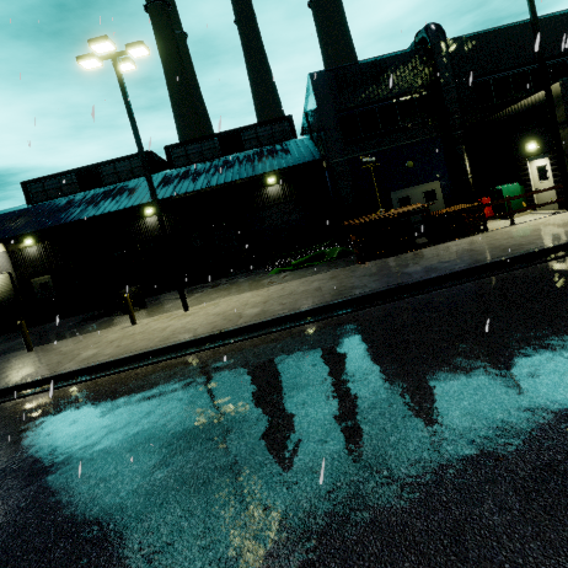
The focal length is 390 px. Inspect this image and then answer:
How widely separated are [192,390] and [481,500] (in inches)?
225

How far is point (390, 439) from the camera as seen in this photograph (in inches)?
189

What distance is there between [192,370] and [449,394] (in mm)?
5825

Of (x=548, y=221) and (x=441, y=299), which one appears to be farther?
(x=548, y=221)

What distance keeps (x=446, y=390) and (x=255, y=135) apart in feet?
98.8

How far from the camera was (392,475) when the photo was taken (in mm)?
4216

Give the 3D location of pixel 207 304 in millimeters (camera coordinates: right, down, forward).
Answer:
(-2986, 722, 15900)

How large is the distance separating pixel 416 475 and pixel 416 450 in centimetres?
38

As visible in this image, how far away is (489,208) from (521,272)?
11283 millimetres

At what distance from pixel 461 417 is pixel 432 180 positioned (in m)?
20.0

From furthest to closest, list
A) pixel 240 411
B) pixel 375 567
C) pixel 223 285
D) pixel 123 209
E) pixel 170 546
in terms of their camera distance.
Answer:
pixel 123 209, pixel 223 285, pixel 240 411, pixel 170 546, pixel 375 567

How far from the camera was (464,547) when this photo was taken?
322 cm

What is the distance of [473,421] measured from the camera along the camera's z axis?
15.3 feet

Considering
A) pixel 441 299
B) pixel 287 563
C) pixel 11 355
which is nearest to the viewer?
pixel 287 563

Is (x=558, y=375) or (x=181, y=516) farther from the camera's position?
(x=558, y=375)

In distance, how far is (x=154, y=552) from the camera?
13.7 ft

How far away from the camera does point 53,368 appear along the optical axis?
1206cm

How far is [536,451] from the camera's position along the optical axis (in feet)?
12.9

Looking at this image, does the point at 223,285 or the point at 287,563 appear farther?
the point at 223,285

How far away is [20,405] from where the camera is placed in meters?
10.3

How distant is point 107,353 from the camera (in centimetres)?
1206

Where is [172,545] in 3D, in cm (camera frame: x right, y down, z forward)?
(-107, 254, 421)

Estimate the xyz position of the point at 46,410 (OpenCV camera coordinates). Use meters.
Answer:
(-5.26, 2.74, 9.39)
